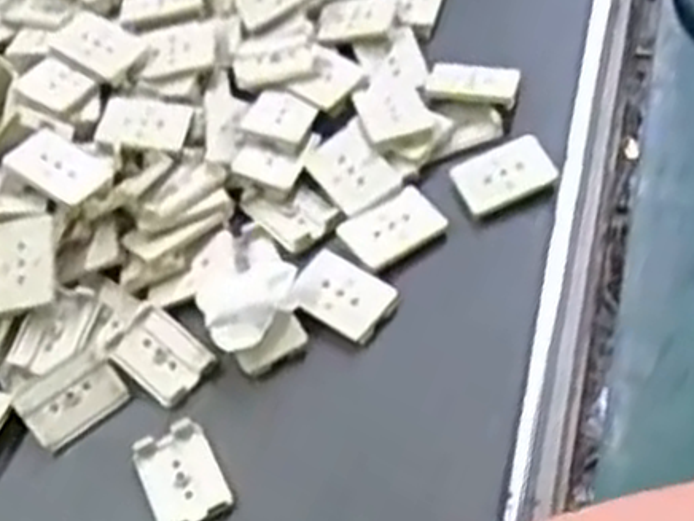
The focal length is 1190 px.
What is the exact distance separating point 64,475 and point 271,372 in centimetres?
8.5

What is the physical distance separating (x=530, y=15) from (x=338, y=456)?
0.226 meters

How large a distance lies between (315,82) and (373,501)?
7.62 inches

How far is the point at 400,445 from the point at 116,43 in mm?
223

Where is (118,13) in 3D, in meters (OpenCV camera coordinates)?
(-0.105, -0.113, 0.556)

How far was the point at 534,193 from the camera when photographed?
0.473m

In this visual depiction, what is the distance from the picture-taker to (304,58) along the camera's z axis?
52.3 centimetres

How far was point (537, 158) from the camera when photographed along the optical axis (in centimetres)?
47.6

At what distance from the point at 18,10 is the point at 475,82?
0.218 meters

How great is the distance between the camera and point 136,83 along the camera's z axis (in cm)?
51.8

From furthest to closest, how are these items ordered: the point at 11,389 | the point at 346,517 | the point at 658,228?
the point at 658,228, the point at 11,389, the point at 346,517

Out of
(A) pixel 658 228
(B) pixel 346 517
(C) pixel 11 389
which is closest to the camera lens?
(B) pixel 346 517

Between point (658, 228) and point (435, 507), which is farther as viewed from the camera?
point (658, 228)

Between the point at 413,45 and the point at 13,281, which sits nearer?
the point at 13,281

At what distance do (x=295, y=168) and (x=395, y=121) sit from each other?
45 mm

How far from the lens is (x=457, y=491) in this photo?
0.413 m

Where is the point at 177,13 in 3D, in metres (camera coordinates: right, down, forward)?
(-0.076, -0.111, 0.545)

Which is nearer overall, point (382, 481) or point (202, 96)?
point (382, 481)

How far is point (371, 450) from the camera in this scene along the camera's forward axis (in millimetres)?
426

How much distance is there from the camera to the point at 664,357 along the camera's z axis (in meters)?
0.467

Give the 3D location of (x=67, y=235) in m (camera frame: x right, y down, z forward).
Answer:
(-0.112, -0.010, 0.481)

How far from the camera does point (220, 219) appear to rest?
47.8cm

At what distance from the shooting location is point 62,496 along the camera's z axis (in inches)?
16.95
